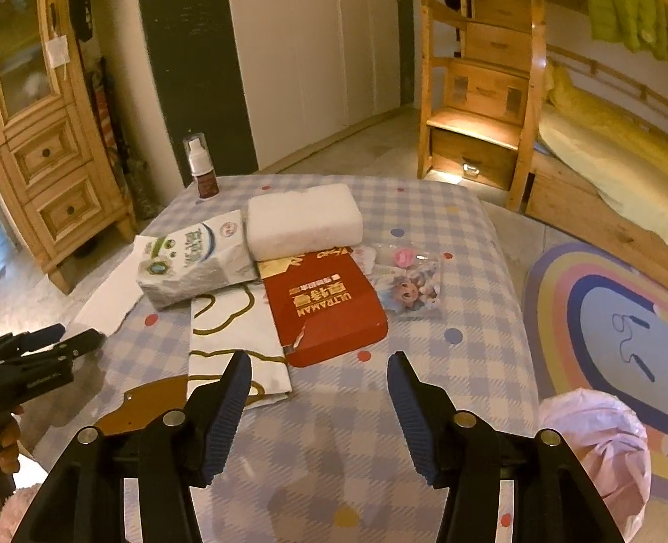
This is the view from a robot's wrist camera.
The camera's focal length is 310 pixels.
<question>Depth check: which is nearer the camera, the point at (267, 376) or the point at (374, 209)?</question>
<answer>the point at (267, 376)</answer>
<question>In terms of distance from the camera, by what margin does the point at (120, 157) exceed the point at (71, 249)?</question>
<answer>23.4 centimetres</answer>
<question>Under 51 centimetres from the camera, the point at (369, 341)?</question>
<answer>yes</answer>
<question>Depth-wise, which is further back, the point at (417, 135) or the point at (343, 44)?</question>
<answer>the point at (417, 135)</answer>
